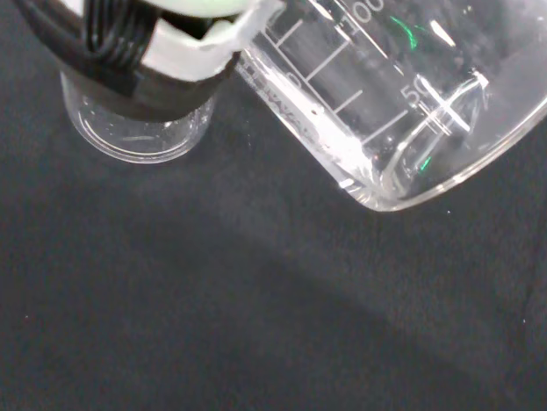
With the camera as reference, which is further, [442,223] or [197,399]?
[442,223]

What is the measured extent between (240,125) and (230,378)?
118mm

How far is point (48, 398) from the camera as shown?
0.627 feet

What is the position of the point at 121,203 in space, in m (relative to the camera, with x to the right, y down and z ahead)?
(-0.064, -0.001, 0.228)

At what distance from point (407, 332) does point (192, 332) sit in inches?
3.78

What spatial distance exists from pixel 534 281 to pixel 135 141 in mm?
205

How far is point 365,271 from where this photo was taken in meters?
0.247

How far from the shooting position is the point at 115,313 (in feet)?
0.686

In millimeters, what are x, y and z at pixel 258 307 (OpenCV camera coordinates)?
(-6, 43, 226)

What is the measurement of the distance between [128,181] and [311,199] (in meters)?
0.084

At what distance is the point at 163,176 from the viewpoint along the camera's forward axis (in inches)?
9.39

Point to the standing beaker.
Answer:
[140, 132]

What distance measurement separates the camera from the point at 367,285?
24.5cm

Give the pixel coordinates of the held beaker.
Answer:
(403, 110)

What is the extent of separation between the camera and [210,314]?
21.9 cm

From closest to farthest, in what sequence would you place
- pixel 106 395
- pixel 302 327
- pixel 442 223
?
pixel 106 395, pixel 302 327, pixel 442 223

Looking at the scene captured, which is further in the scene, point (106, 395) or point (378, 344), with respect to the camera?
point (378, 344)

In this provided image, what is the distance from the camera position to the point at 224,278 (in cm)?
22.7

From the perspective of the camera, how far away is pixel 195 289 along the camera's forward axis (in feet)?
0.727
